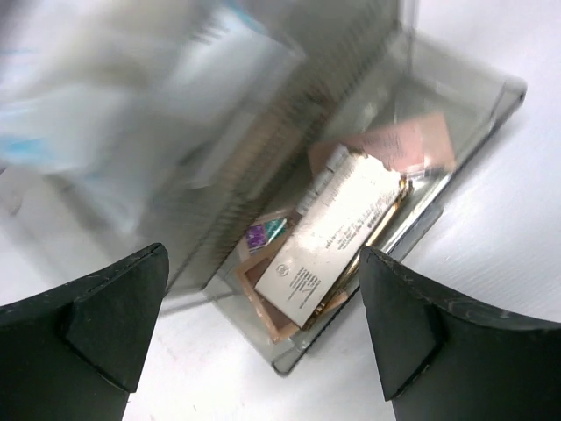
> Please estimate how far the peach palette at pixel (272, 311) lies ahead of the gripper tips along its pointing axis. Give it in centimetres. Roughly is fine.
3
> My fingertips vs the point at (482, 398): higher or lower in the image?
higher
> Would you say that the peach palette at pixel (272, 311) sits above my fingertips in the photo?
no
